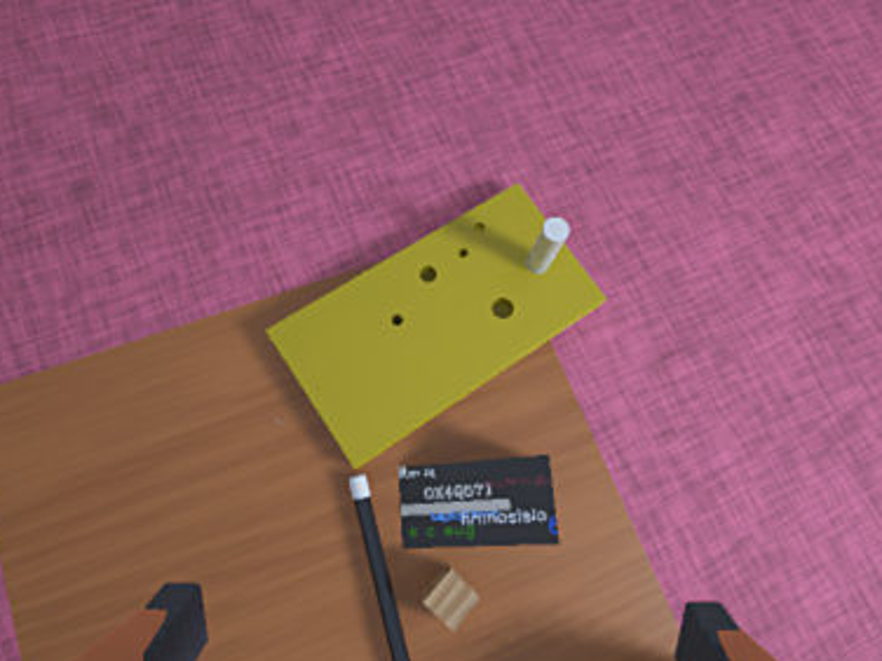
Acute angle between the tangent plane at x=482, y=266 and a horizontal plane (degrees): 0 degrees
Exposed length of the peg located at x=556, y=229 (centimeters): 5cm
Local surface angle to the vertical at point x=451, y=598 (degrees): 90 degrees
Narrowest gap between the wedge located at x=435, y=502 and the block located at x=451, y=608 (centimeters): 1cm
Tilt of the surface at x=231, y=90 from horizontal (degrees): 0 degrees
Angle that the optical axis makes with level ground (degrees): 72 degrees
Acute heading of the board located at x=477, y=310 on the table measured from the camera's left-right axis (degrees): 34 degrees
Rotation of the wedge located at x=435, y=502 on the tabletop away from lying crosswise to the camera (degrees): 4 degrees
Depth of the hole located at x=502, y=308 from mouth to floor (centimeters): 1cm
